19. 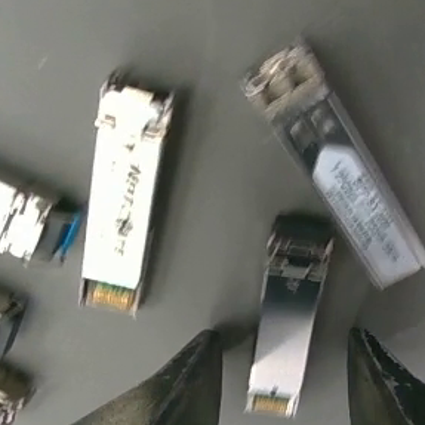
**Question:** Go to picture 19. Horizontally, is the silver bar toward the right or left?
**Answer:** right

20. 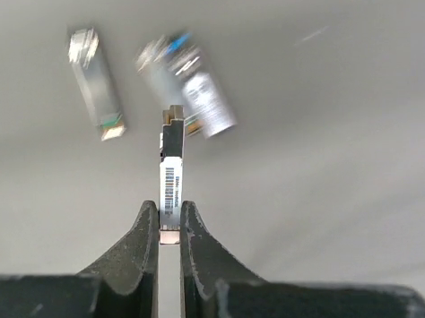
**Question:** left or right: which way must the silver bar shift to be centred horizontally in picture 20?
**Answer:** right

